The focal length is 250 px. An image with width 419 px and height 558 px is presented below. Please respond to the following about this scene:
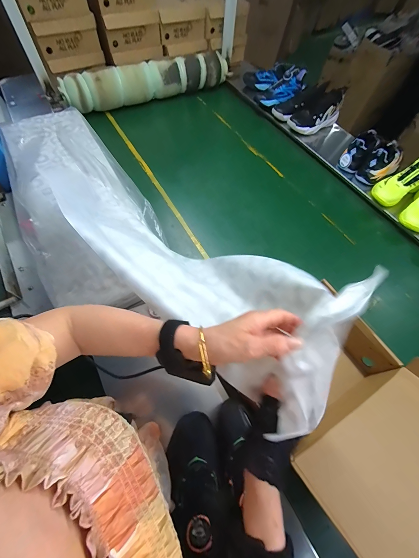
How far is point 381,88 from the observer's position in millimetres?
1986

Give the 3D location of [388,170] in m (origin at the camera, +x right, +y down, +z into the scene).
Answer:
(0.658, -0.397, 0.910)

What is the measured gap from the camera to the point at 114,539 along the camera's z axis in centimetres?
19.2

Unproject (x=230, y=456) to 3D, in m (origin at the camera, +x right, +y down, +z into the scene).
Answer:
(0.037, 0.320, 0.446)

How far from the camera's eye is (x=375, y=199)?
2.943ft

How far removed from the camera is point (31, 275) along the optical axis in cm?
74.6

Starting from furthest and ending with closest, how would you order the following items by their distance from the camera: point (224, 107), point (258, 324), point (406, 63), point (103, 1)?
point (406, 63), point (224, 107), point (103, 1), point (258, 324)

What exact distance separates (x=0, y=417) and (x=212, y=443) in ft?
1.254

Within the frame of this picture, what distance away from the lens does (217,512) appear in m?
0.391

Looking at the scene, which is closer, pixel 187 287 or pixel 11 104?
pixel 187 287

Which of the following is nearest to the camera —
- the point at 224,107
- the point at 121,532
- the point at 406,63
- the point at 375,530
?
the point at 121,532

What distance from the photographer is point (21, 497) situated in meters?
0.164

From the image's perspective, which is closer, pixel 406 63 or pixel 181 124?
pixel 181 124

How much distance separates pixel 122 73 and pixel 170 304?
1.233m

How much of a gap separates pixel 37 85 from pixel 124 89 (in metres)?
0.391

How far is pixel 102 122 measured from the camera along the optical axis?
43.72 inches

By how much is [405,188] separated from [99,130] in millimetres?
1208

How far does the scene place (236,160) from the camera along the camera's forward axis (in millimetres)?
1024

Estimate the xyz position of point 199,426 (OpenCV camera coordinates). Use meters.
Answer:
(-0.020, 0.296, 0.499)

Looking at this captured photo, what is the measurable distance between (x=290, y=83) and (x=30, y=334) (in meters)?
1.390

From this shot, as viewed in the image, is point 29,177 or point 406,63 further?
point 406,63

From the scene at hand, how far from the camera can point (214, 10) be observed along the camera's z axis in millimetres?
1221

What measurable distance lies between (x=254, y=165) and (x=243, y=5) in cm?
84.3
